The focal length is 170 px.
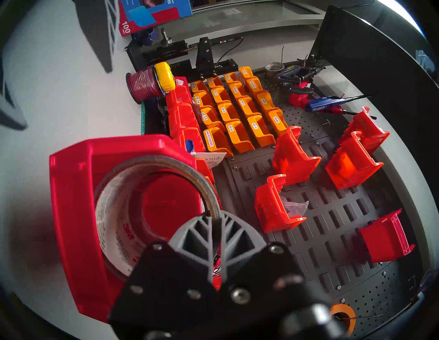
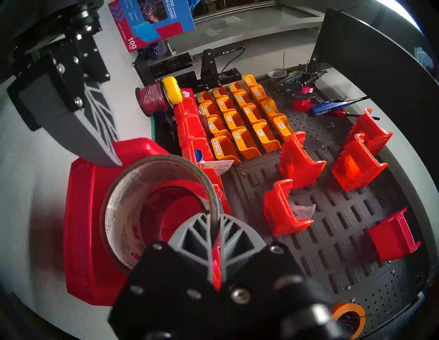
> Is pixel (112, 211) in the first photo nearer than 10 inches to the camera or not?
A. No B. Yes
B
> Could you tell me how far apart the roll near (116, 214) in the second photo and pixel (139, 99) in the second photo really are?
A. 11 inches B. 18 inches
B
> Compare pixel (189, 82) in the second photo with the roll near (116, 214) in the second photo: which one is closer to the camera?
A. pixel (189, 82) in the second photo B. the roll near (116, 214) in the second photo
B
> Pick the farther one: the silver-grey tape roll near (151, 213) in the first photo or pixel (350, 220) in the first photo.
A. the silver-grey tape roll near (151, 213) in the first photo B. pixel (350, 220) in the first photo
B
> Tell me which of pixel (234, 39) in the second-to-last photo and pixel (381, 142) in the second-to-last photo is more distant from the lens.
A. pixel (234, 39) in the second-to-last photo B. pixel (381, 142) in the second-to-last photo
A
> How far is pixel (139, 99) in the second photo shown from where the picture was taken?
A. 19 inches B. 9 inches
A
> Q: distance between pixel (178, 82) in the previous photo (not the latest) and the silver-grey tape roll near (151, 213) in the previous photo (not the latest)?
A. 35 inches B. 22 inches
B
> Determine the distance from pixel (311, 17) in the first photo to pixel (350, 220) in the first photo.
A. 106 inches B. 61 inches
B
